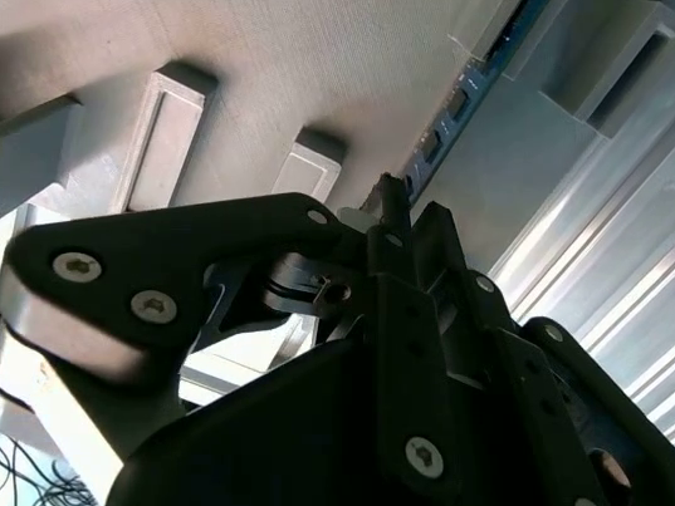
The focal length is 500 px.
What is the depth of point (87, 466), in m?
0.069
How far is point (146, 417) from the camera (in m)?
0.070
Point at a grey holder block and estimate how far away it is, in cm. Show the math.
Pixel: (177, 91)
Edge pixels: (135, 134), (187, 154)
Apparent span = √((187 - 135)² + (154 - 134)²) = 56 px
True span ≈ 1.7 cm
Depth = focal length × true span / apparent span = 500 × 1.7 / 56 = 15.2 cm
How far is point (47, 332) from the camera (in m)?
0.069
